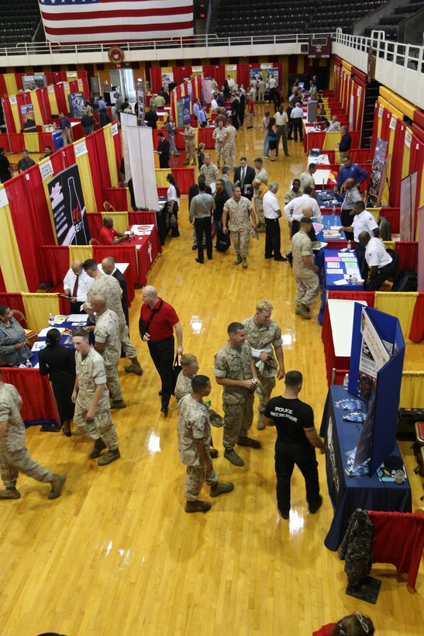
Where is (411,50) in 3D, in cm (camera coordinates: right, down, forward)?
(476, -638, 1296)

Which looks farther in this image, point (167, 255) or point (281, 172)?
point (281, 172)

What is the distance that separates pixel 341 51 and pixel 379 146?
12447mm

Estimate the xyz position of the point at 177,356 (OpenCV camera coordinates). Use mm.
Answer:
(-380, 418, 5902)

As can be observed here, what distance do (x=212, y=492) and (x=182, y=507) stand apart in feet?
1.00

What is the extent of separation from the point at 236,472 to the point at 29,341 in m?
3.28

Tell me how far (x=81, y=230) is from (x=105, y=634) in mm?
7824

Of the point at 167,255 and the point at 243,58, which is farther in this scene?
the point at 243,58

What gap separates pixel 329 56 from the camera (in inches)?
984

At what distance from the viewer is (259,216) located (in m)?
11.3

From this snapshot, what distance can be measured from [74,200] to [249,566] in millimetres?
7702

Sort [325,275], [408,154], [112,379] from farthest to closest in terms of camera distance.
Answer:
1. [408,154]
2. [325,275]
3. [112,379]

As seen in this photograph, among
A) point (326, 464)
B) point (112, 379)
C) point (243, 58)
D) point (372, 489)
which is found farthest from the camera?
point (243, 58)

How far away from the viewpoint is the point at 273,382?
5.72 m

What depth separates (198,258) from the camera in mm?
10320

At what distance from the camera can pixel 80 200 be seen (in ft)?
34.5

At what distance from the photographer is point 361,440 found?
13.2 ft

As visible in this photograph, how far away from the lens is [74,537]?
188 inches

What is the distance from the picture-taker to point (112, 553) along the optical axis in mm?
4613

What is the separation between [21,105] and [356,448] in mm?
21320

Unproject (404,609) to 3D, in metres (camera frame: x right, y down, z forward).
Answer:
(1.44, 2.18, 4.07)

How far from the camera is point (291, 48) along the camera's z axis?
86.4 ft

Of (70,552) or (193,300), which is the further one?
(193,300)
